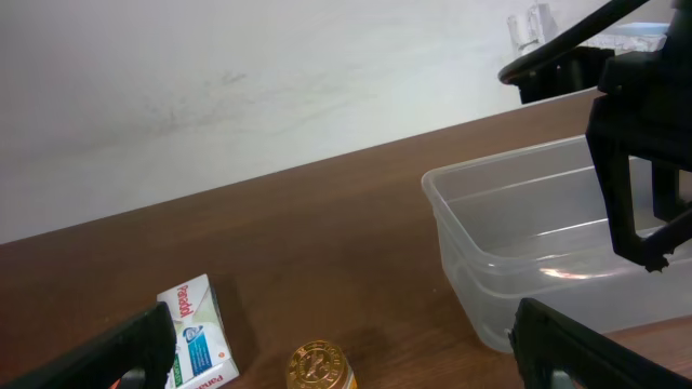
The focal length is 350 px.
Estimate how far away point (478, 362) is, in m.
0.25
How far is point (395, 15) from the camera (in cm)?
55.0
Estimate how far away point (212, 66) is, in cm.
53.6
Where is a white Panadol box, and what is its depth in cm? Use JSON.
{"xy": [205, 369], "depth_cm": 26.5}
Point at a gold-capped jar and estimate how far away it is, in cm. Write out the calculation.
Pixel: (318, 371)
Edge pixels: (288, 364), (348, 364)
Apparent size = 348 - 288 = 60 px
True size ≈ 3.9 cm
Distance from the camera = focal length · true size / apparent size = 350 · 3.9 / 60 = 22.8 cm
